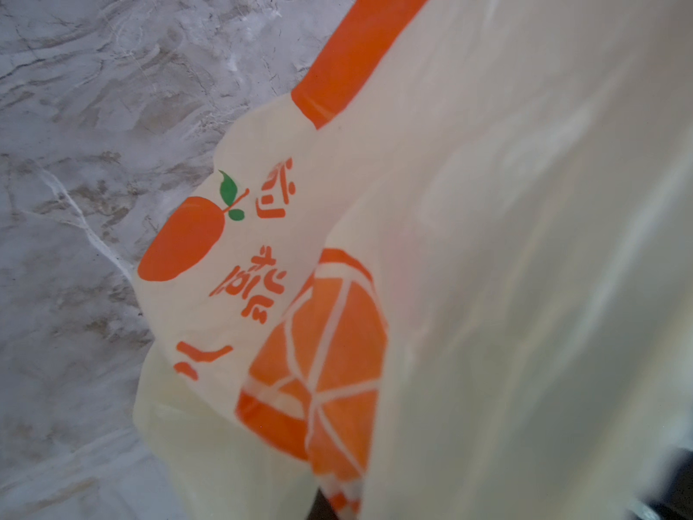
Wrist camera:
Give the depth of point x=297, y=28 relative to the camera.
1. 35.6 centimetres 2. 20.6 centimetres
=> 1
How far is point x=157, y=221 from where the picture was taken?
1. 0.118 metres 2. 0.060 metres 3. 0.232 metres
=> 3
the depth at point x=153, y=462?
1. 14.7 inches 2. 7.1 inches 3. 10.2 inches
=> 2
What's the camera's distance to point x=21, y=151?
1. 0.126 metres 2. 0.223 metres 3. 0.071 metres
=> 2
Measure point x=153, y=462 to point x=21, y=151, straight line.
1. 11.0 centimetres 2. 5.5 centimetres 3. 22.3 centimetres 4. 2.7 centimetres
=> 3
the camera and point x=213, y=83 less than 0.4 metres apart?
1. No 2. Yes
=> 2
